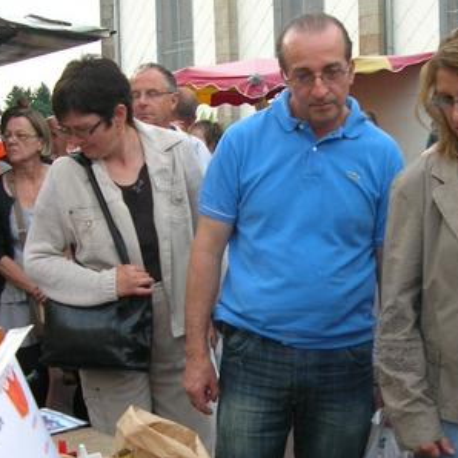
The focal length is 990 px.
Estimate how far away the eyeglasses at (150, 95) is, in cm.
362.0
